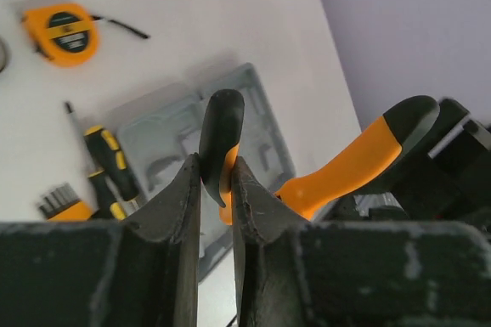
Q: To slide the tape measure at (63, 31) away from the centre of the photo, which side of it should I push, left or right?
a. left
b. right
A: b.
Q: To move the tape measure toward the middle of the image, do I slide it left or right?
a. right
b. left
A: a.
